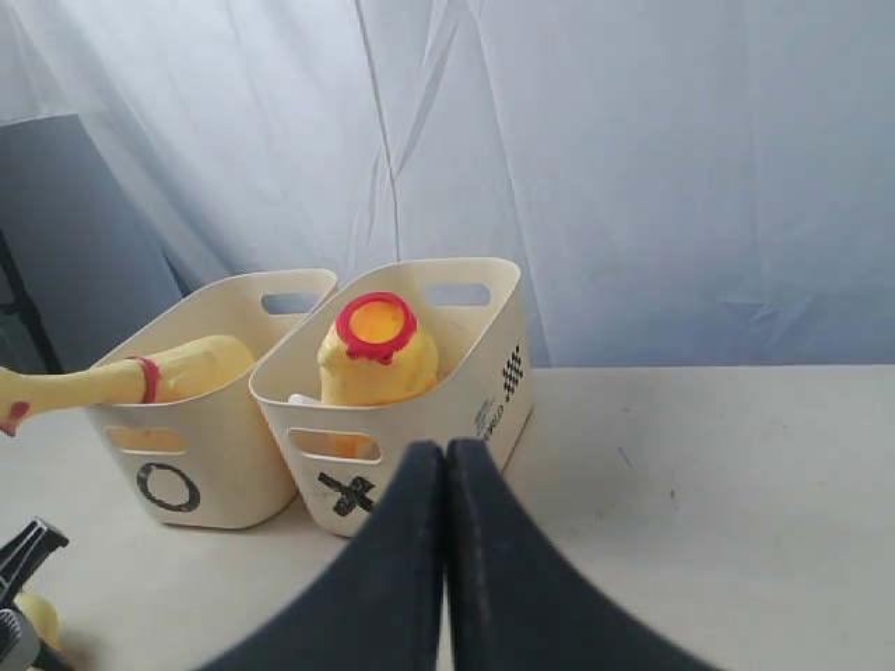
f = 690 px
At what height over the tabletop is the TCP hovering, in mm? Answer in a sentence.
The drop is 308 millimetres.
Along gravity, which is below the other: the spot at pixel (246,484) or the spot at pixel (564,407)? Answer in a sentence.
It's the spot at pixel (564,407).
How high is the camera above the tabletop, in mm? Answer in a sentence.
It's 386 millimetres up.
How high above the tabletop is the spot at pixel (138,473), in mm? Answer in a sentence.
Its height is 69 millimetres.
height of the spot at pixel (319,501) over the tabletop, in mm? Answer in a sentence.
Its height is 44 millimetres.
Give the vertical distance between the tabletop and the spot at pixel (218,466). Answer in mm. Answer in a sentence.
Its height is 77 millimetres.
